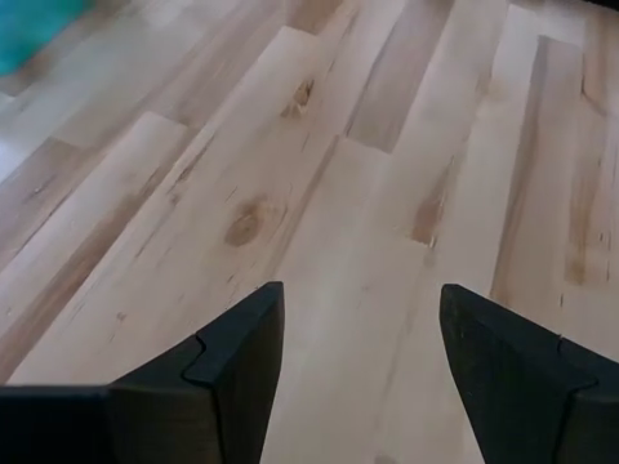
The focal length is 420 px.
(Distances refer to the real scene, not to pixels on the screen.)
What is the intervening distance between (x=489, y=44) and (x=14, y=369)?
43.6 cm

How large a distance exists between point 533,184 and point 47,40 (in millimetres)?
394

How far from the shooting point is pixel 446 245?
26.8 cm

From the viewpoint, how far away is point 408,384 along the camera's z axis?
0.222 metres

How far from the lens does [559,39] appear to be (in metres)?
0.400

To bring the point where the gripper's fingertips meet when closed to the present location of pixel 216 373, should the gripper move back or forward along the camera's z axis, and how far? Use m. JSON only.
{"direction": "back", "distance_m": 0.047}

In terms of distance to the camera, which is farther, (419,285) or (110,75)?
(110,75)

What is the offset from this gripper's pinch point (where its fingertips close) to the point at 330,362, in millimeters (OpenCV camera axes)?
(-2, 51, 116)

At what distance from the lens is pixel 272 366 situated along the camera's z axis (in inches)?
3.61

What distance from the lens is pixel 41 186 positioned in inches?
10.59

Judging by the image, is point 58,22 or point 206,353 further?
point 58,22

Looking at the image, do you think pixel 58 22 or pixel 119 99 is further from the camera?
pixel 58 22

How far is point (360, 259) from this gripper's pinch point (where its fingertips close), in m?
0.150

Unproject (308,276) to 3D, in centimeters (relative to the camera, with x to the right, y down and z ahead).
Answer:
(0.0, 2.7, 25.0)

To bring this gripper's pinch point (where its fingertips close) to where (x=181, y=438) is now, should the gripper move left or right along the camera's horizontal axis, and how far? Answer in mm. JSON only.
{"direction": "left", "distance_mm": 28}

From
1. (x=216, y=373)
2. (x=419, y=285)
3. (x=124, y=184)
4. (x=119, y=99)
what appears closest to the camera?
(x=216, y=373)

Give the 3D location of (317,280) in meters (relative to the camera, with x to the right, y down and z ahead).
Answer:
(0.005, 0.029, 0.249)

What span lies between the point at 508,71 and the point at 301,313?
294mm

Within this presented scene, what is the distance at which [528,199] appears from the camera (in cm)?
29.3

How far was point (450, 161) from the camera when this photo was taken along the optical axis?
0.306m

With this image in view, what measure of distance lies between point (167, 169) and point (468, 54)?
28.3 cm

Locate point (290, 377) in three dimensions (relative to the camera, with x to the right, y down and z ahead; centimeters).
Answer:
(-1.0, 7.6, 22.0)

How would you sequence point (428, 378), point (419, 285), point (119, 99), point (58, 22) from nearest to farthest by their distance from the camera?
point (428, 378) → point (419, 285) → point (119, 99) → point (58, 22)

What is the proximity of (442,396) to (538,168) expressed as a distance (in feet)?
0.632

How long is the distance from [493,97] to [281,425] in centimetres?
30.4

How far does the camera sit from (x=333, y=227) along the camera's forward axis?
269 millimetres

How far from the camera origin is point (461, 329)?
0.089 m
